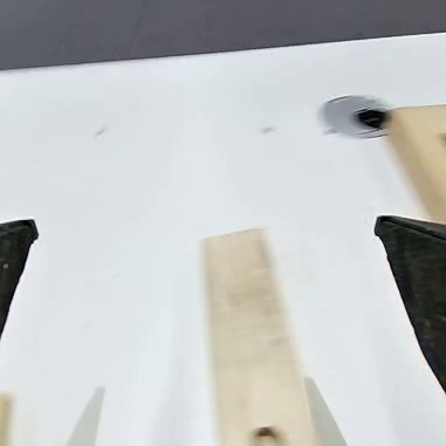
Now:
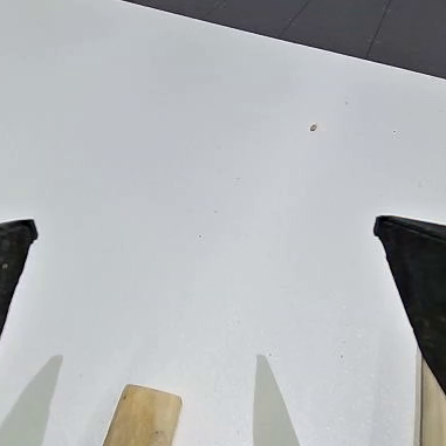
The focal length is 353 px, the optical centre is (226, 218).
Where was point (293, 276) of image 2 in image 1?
[108, 259]
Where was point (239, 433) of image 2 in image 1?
[75, 400]
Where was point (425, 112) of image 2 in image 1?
[205, 85]
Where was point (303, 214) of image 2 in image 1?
[111, 206]
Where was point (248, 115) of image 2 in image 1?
[50, 142]
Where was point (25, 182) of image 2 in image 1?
out of view
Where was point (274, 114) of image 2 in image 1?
[74, 132]
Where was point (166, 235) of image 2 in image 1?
out of view
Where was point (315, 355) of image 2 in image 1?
[133, 310]
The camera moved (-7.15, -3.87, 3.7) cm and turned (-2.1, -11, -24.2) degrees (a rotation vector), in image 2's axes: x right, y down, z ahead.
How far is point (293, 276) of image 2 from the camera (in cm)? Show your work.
In image 1: (108, 259)
Lens distortion: small
Without the rotation = (108, 259) rotated by (2.1, 11, 24.2) degrees = (174, 209)
Disparity in x = 174 − 293 = -119 px
Pixels from centre = 174 − 226 = -52 px
Depth = (focal length × move right − pixels from centre × move ahead) ÷ disparity = (353 × (-7.15) − (-52) × 3.7) ÷ (-119) = (-2523.95 − (-192.4)) ÷ (-119) = -2331.55 ÷ (-119) = 19.6 cm
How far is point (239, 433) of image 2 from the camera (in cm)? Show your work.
In image 1: (75, 400)
Lens distortion: small
Without the rotation = (75, 400) rotated by (2.1, 11, 24.2) degrees = (98, 314)
Disparity in x = 98 − 239 = -141 px
Pixels from centre = 98 − 226 = -128 px
Depth = (focal length × move right − pixels from centre × move ahead) ÷ disparity = (353 × (-7.15) − (-128) × 3.7) ÷ (-141) = (-2523.95 − (-473.6)) ÷ (-141) = -2050.35 ÷ (-141) = 14.5 cm
